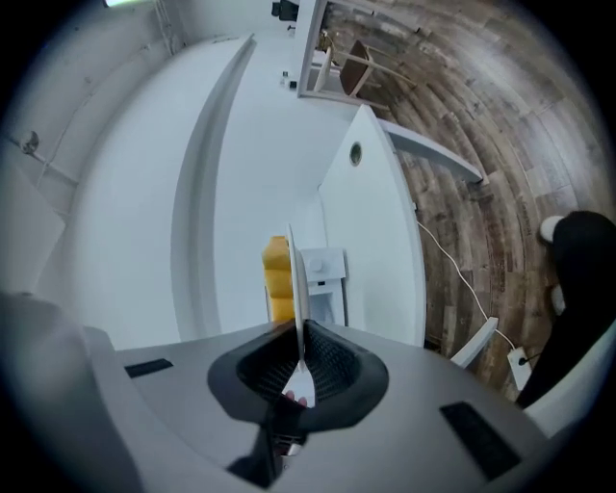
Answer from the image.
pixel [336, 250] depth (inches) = 17.1
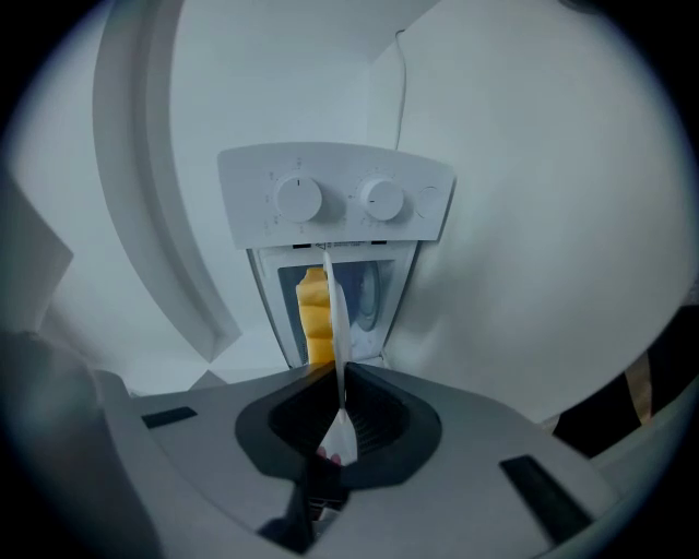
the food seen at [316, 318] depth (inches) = 4.1
